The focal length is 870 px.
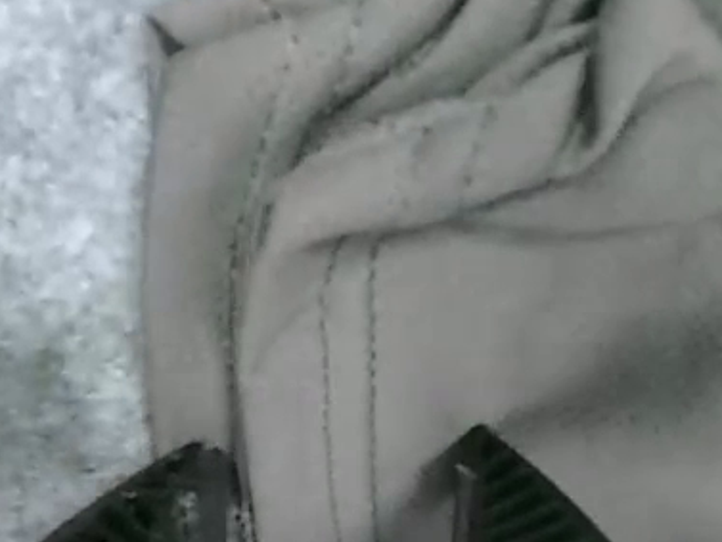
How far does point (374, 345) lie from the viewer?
0.372ft

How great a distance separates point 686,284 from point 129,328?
72 millimetres

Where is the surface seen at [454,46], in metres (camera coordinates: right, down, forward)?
(0.010, -0.025, 0.101)

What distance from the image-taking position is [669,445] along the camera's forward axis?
0.126 meters

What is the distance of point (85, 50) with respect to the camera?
0.093 m

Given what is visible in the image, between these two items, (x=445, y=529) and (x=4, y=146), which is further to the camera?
(x=445, y=529)

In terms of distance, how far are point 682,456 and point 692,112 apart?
49 mm

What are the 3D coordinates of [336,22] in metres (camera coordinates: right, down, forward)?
(-0.003, -0.027, 0.097)

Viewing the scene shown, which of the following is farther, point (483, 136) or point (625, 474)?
point (625, 474)

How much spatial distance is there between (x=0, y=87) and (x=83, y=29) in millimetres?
11

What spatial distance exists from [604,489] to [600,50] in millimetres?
62

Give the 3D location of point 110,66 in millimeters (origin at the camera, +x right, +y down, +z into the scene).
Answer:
(-27, -22, 95)

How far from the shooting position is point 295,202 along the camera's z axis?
0.331ft

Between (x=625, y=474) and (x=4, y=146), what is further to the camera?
(x=625, y=474)

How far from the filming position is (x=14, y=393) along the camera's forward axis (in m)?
0.108

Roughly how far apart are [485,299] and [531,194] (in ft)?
0.048

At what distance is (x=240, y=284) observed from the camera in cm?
10.5

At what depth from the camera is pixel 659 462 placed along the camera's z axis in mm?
127

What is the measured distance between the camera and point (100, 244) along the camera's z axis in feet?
0.335

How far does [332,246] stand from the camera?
106 mm
